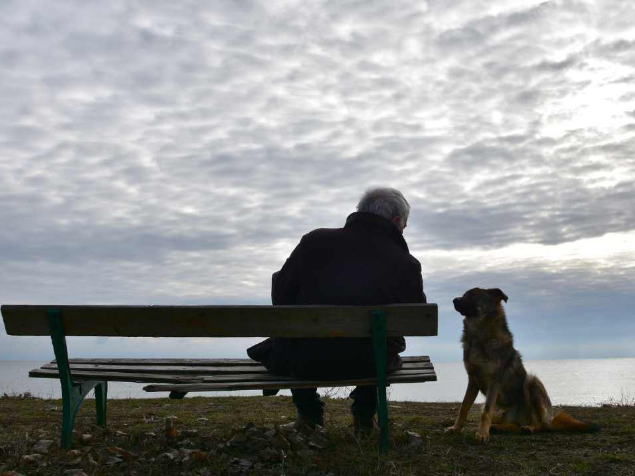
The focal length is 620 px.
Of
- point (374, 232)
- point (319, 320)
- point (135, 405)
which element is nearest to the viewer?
point (319, 320)

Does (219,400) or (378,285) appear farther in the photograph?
(219,400)

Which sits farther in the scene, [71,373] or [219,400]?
[219,400]

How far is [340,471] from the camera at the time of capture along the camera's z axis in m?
4.24

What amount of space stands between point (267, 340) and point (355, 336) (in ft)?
4.37

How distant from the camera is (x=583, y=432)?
20.1 feet

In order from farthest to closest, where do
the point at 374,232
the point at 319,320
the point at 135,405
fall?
the point at 135,405
the point at 374,232
the point at 319,320

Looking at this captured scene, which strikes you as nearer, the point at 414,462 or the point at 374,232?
the point at 414,462

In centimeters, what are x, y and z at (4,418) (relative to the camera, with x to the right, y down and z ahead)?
(-362, 209, 712)

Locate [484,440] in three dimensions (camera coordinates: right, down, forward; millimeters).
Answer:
(1516, 1843, 5659)

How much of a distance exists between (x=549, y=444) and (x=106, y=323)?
3.93 metres

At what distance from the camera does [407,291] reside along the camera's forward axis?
5344 millimetres

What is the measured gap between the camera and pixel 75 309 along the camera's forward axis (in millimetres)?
4757

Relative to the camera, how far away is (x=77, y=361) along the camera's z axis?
6031 mm

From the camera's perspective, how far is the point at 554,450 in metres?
5.26

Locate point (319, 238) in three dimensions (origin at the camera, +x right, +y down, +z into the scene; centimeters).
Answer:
(1, 1, 528)

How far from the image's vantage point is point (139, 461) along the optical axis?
447 cm

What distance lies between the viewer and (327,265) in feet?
17.1

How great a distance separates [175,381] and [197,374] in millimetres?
430

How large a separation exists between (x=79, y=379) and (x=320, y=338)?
2059mm

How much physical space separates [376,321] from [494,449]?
1770mm

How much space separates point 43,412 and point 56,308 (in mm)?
3822

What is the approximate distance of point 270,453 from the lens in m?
4.44
